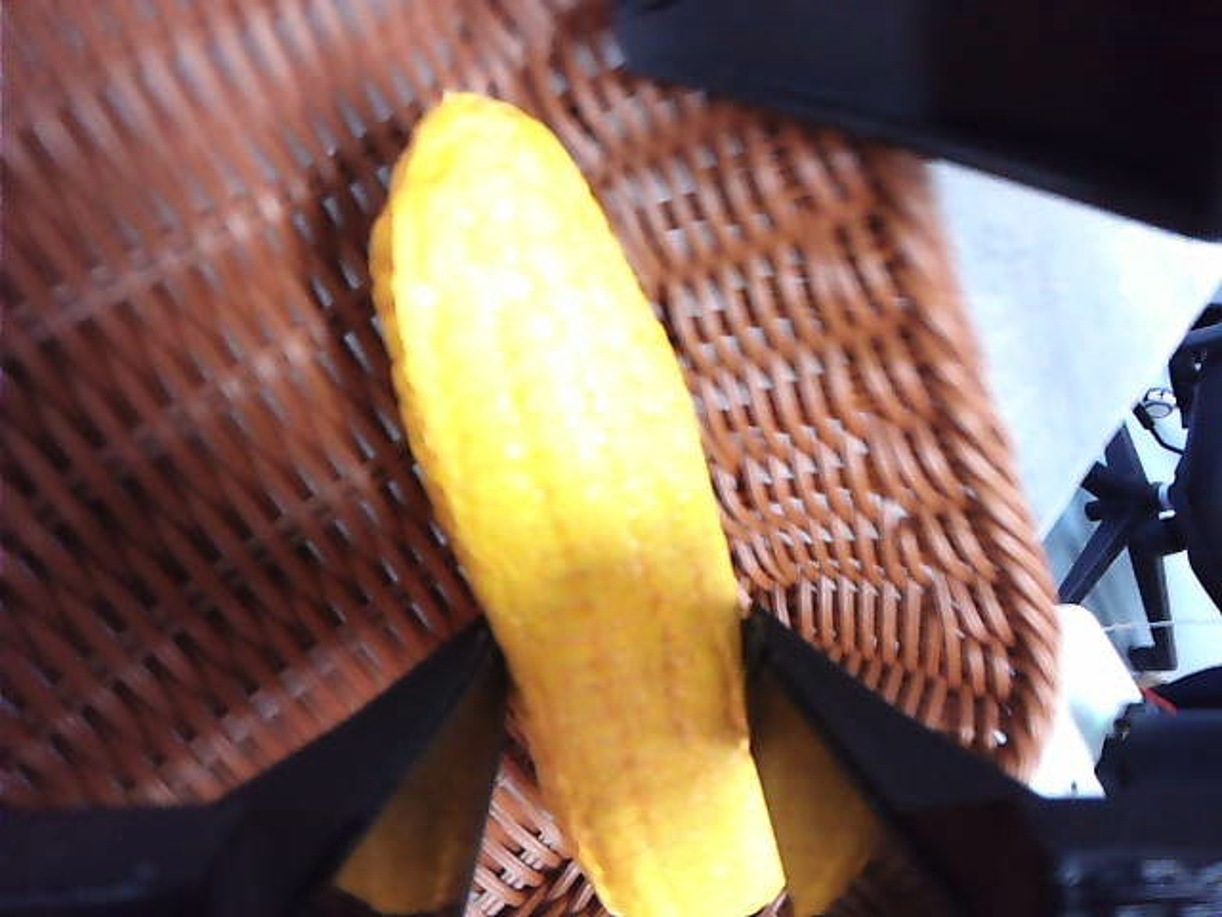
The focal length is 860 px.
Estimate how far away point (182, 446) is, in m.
0.140
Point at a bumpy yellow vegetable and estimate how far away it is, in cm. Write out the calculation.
Position in the image: (556, 516)
Opposite edges: (466, 574), (706, 472)
Size in the image = sqrt((706 - 466)^2 + (574 - 472)^2) = 261 px
Physical size ≈ 3.7 cm
Distance = focal length * physical size / size in the image = 860 * 3.7 / 261 = 12.2 cm
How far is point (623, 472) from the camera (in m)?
0.114
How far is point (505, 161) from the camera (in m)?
0.111
